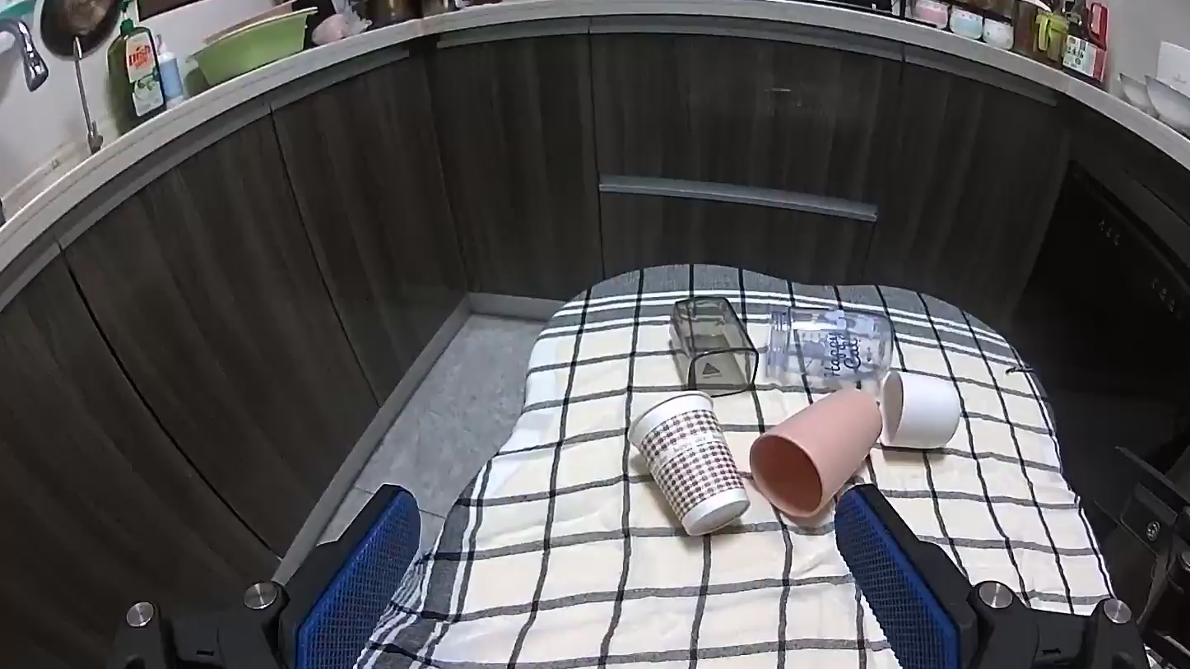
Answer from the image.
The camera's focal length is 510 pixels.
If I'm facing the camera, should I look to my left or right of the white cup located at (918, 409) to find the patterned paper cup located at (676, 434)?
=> right
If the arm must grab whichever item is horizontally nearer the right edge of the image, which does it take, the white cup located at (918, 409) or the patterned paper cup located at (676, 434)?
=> the white cup
